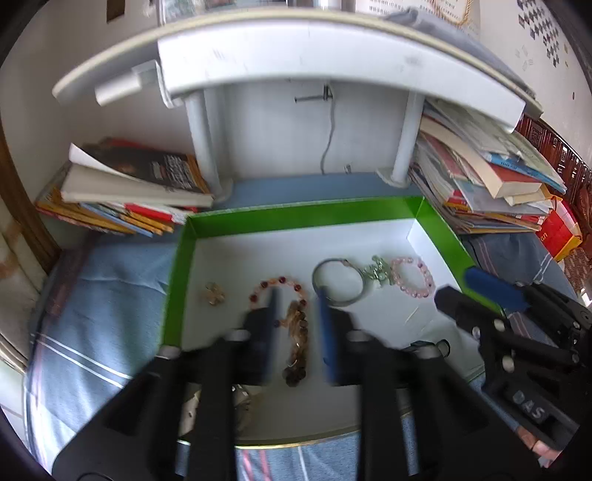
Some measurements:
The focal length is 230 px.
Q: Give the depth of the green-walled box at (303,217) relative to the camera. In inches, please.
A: From the viewpoint of this photo, the green-walled box at (303,217) is 9.5 inches away.
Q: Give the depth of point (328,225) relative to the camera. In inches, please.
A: From the viewpoint of this photo, point (328,225) is 10.0 inches away.
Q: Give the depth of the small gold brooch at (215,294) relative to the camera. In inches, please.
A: From the viewpoint of this photo, the small gold brooch at (215,294) is 8.6 inches away.
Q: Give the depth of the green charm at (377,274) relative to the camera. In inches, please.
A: From the viewpoint of this photo, the green charm at (377,274) is 9.6 inches away.
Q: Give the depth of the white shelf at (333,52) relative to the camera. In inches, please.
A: From the viewpoint of this photo, the white shelf at (333,52) is 3.0 inches away.
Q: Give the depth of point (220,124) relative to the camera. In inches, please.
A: From the viewpoint of this photo, point (220,124) is 13.5 inches away.
